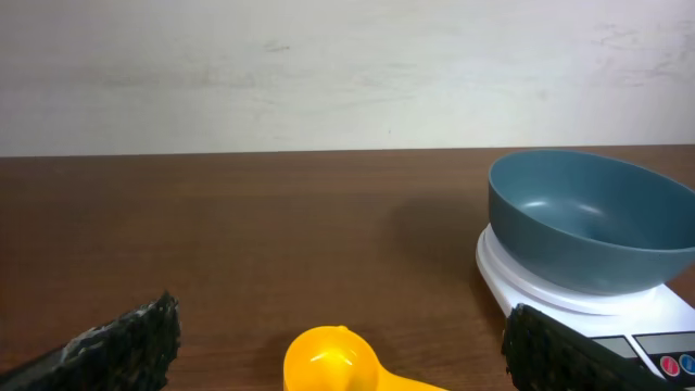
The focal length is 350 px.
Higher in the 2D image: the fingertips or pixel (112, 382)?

The fingertips

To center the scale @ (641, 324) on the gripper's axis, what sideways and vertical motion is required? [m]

Right 0.235 metres, then down 0.143 metres

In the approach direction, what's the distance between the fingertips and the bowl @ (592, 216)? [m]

0.247 metres

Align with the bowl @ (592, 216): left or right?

Right

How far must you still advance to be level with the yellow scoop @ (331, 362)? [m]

0.100 metres

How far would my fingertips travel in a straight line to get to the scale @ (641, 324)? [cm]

30.6 centimetres

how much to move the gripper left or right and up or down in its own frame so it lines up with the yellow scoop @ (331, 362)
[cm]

Left 1.1 centimetres, then down 14.2 centimetres

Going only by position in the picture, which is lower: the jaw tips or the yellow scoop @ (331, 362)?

The yellow scoop @ (331, 362)

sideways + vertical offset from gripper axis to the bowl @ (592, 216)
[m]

Right 0.254 metres, then down 0.107 metres

